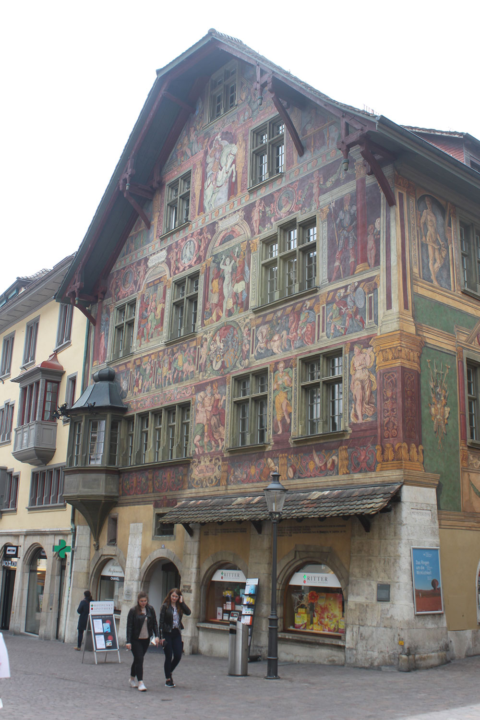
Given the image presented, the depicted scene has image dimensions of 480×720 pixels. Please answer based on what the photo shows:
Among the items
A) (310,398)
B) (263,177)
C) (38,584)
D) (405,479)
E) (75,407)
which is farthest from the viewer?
(38,584)

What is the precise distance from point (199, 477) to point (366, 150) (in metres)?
8.73

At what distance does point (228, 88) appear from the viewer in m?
21.5

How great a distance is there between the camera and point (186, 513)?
17797 millimetres

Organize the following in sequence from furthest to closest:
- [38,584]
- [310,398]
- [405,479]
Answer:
1. [38,584]
2. [310,398]
3. [405,479]

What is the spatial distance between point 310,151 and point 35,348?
17040mm

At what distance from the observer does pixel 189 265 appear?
21.2m

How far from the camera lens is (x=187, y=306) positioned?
21031mm

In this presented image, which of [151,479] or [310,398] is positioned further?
[151,479]

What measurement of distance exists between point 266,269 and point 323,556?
281 inches

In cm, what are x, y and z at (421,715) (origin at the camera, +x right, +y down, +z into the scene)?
(211, 414, 890)

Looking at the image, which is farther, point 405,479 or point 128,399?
point 128,399

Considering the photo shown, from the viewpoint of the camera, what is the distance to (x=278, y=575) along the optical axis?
1594 centimetres

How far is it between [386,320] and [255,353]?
4.00 m

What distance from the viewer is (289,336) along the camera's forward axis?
17016mm

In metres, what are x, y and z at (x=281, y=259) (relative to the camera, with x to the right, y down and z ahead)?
(0.98, -2.36, 18.02)

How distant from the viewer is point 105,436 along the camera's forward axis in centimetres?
2233

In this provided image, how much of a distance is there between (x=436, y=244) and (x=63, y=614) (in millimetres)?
16244

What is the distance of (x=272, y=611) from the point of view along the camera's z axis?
12.7 metres

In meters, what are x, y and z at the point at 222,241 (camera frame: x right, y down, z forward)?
(-0.47, -3.11, 20.11)

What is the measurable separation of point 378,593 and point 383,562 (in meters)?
0.55

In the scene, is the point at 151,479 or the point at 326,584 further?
the point at 151,479

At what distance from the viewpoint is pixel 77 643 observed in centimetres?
2214
